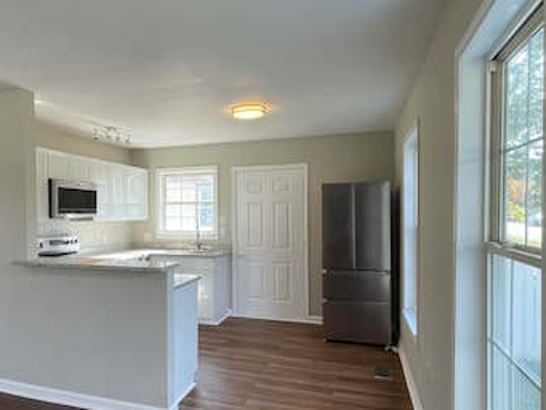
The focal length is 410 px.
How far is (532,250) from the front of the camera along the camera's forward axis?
1.42 metres

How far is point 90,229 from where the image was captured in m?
5.05

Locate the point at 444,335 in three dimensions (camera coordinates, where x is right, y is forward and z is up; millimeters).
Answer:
(801, 2175, -644)

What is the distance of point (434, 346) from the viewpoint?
8.05 feet

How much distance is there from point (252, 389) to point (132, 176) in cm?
349

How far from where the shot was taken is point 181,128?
4.61 m

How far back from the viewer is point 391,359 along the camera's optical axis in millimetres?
4254

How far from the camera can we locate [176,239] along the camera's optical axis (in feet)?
19.4

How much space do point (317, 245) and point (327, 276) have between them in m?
0.77

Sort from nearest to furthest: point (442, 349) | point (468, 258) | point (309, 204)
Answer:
point (468, 258), point (442, 349), point (309, 204)

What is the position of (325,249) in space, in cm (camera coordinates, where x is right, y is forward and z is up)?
(53, 477, -50)

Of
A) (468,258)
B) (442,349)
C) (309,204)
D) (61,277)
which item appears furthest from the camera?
(309,204)

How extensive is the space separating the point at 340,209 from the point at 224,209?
1.70 meters

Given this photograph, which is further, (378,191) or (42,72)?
(378,191)

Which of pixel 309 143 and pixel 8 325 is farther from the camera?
pixel 309 143

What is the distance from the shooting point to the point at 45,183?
12.6 ft

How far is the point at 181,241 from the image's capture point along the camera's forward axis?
19.3 feet

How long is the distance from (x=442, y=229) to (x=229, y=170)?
12.6 ft

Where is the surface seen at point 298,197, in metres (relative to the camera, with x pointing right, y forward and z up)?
(0.27, 5.53, 0.08)

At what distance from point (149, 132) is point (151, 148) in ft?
4.12

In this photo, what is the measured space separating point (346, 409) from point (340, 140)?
3339 mm

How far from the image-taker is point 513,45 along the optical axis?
160 centimetres

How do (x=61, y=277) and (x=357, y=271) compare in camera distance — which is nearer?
(x=61, y=277)
